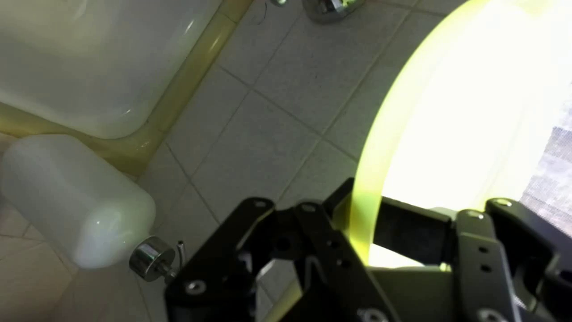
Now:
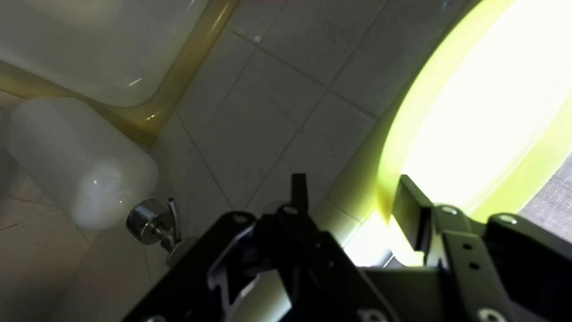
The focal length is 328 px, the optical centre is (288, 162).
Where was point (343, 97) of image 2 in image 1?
[339, 147]
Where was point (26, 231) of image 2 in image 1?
[7, 266]
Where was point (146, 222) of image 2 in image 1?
[150, 261]
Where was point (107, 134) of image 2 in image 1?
[104, 172]
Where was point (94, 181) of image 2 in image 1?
[97, 222]
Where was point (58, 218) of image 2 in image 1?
[42, 252]
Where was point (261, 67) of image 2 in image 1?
[256, 108]
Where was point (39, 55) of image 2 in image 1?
[28, 91]
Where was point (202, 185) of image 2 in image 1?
[200, 220]
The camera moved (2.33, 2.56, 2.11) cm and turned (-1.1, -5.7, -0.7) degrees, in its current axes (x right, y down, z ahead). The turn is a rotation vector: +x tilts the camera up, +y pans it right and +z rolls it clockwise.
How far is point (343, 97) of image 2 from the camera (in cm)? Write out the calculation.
Same point in image 1: (339, 147)
Lens distortion: small
Corrected for the turn = (339, 147) rotated by (1.1, 5.7, 0.7) degrees = (373, 141)
Shift in y = 141 − 97 = 44 px
Pixels from centre = 141 − 162 = -21 px
Depth = (focal length × move down − pixels from centre × move ahead) ÷ shift = (328 × 2.56 − (-21) × 2.11) ÷ 44 = (839.68 − (-44.31)) ÷ 44 = 883.99 ÷ 44 = 20.1 cm
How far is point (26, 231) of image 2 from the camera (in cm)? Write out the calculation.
Same point in image 1: (7, 266)
Lens distortion: small
Corrected for the turn = (7, 266) rotated by (1.1, 5.7, 0.7) degrees = (60, 249)
Shift in x = 60 − 26 = 34 px
Pixels from centre = 60 − 288 = -228 px
Depth = (focal length × move right − pixels from centre × move ahead) ÷ shift = (328 × 2.33 − (-228) × 2.11) ÷ 34 = (764.24 − (-481.08)) ÷ 34 = 1245.32 ÷ 34 = 36.6 cm
